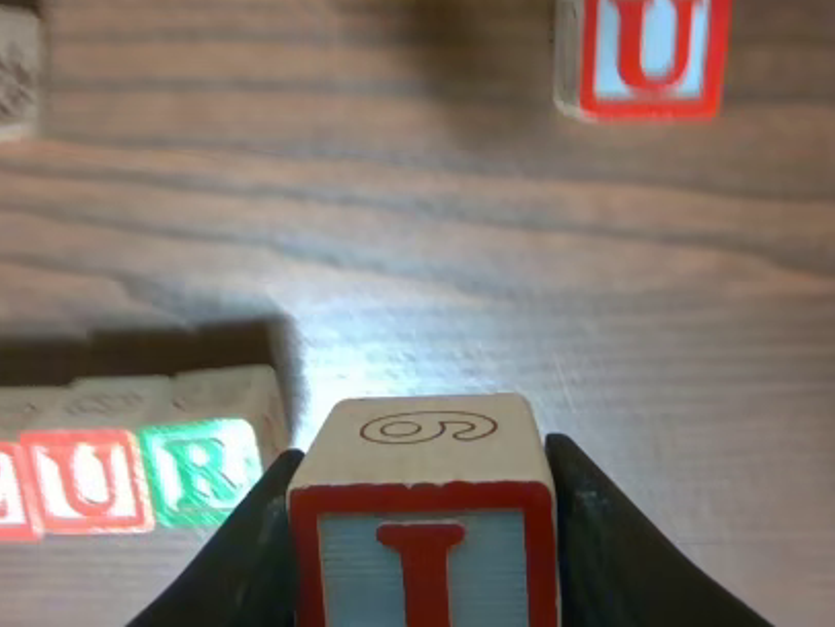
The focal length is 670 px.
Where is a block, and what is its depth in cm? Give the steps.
Pixel: (422, 502)
Edges: (291, 518), (554, 509)
Span in the image = √((554 − 291)² + (518 − 509)²) = 263 px
Real span ≈ 2.9 cm
Distance = focal length × real span / span in the image = 670 × 2.9 / 263 = 7.4 cm
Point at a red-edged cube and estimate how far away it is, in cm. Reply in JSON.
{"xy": [642, 13], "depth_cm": 13.6}
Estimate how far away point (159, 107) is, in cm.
17.4
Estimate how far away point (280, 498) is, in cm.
7.7
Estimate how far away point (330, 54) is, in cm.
16.9
